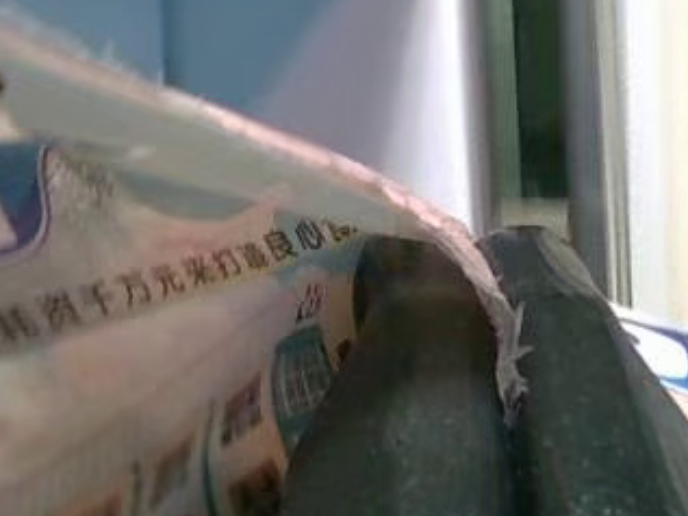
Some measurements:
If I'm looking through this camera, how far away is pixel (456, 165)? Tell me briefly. Pixel (456, 165) is at a depth of 27.4 cm.
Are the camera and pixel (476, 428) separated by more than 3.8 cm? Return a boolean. True
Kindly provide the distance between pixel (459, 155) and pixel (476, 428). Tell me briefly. In the real scene, pixel (459, 155) and pixel (476, 428) are separated by 21.7 cm, point to point.
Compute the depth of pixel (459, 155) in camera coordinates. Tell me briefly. Looking through the camera, pixel (459, 155) is about 27.3 cm away.
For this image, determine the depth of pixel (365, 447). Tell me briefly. Measured from the camera, pixel (365, 447) is 6.2 cm away.
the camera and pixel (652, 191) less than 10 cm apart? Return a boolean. False
